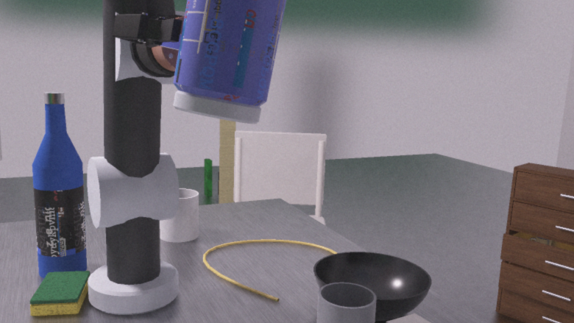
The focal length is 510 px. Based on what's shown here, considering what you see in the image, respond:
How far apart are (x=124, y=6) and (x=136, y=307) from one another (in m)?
0.410

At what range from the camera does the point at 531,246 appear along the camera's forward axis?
7.465 ft

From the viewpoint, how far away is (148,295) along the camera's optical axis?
71.7cm

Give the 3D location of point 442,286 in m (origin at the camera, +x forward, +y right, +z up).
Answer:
(2.771, 0.843, -0.678)

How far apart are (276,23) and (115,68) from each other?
333mm

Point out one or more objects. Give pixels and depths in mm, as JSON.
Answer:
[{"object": "sponge", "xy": [60, 293], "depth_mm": 718}, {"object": "mug", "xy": [345, 319], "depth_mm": 574}]

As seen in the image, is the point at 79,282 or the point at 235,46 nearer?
the point at 235,46

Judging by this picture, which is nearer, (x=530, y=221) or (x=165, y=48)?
(x=165, y=48)

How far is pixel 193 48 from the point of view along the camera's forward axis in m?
0.386

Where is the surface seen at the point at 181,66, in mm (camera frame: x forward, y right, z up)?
(395, -83, 74)

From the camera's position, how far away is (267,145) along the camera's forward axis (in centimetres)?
232.6

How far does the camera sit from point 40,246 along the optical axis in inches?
32.02

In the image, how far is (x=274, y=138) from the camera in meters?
2.319

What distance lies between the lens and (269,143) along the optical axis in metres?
2.324

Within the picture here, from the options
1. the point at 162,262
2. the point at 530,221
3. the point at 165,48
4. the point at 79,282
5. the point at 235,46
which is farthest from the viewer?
the point at 530,221

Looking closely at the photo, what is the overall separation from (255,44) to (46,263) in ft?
2.022

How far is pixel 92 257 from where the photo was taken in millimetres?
912

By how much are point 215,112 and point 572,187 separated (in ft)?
7.264
